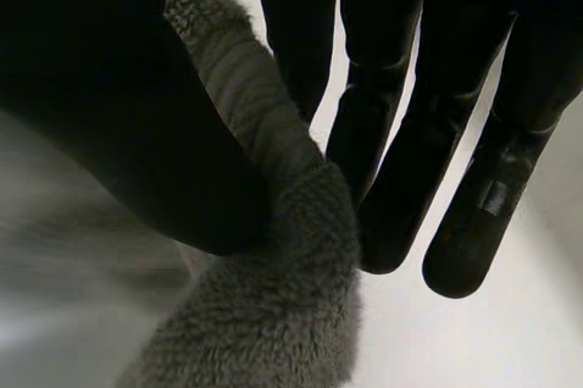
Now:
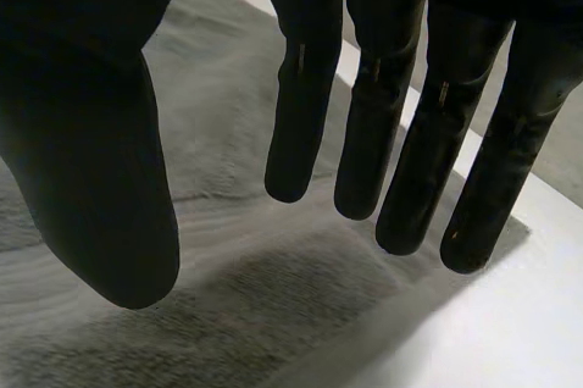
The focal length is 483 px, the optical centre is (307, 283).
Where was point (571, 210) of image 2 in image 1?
[519, 252]
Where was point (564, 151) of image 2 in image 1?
[540, 187]
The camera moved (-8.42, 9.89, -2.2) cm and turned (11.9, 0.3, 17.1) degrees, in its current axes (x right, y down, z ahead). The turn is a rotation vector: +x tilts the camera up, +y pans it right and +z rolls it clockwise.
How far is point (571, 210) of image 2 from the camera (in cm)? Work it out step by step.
Match in image 1: (519, 252)
Lens distortion: small
Without the rotation = (519, 252) rotated by (-11.9, -0.3, -17.1) degrees = (511, 291)
Parallax in y = 291 - 210 = 81 px
Pixels from centre = 291 - 283 = 8 px
Depth = (focal length · move down - pixels from centre · move ahead) / parallax = (483 · 9.89 - 8 · (-2.2)) / 81 = (4776.87 - (-17.6)) / 81 = 4794.47 / 81 = 59.2 cm
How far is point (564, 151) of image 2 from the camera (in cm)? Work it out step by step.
Match in image 1: (540, 187)
Lens distortion: small
Without the rotation = (540, 187) rotated by (-11.9, -0.3, -17.1) degrees = (507, 226)
Parallax in y = 226 - 151 = 75 px
Pixels from centre = 226 - 283 = -57 px
Depth = (focal length · move down - pixels from centre · move ahead) / parallax = (483 · 9.89 - (-57) · (-2.2)) / 75 = (4776.87 - 125.4) / 75 = 4651.47 / 75 = 62.0 cm
